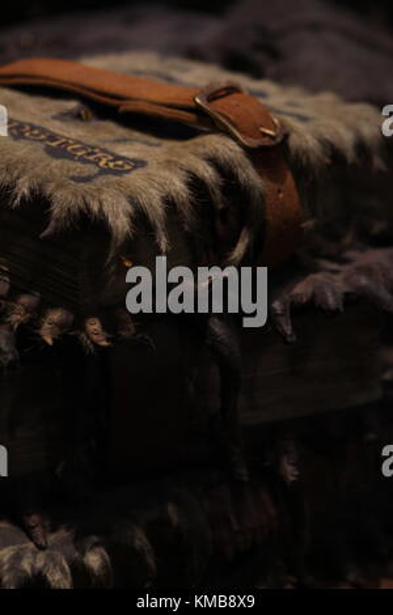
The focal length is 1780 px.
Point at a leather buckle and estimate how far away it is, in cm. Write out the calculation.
Location: (228, 123)
Edges: (201, 90), (277, 144)
Span in the image = sqrt((277 - 201)^2 + (144 - 90)^2) = 93 px
True span: about 5.0 cm
Depth = focal length * true span / span in the image = 1780 * 5.0 / 93 = 95.7 cm
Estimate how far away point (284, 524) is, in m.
0.978
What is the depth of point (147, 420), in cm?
91.7
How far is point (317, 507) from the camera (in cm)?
100.3
